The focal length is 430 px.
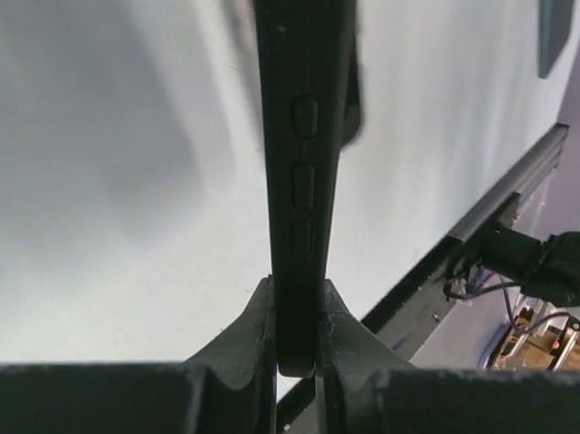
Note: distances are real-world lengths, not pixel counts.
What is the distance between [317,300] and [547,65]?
1.753ft

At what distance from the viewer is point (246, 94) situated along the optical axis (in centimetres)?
20.6

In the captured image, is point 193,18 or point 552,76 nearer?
point 193,18

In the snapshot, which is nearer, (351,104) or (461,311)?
(351,104)

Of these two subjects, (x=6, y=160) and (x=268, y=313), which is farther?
(x=6, y=160)

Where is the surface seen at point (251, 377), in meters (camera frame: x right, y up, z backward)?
(-0.006, -0.026, -0.068)

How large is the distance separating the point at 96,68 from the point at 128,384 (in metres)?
0.15

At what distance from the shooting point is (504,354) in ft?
3.19

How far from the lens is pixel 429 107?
344 millimetres

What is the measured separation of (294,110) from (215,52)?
135mm

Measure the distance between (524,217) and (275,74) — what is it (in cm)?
75.8

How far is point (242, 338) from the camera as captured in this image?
92 millimetres

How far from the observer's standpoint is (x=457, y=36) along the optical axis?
33.6cm

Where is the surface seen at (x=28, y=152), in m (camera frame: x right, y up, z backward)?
(-0.088, 0.022, -0.148)

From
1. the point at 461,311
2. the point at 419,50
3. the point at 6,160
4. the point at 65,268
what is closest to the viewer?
the point at 6,160

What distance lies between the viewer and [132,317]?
203 mm

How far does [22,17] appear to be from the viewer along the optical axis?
135mm

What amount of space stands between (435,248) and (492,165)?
0.411 ft

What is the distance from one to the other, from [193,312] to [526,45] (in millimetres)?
440

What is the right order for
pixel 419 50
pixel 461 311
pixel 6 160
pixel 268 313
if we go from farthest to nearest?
1. pixel 461 311
2. pixel 419 50
3. pixel 6 160
4. pixel 268 313

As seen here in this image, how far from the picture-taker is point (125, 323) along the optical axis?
201 mm

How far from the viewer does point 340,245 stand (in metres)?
0.32

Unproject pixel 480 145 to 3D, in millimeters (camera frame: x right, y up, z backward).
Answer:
(203, 76, -455)
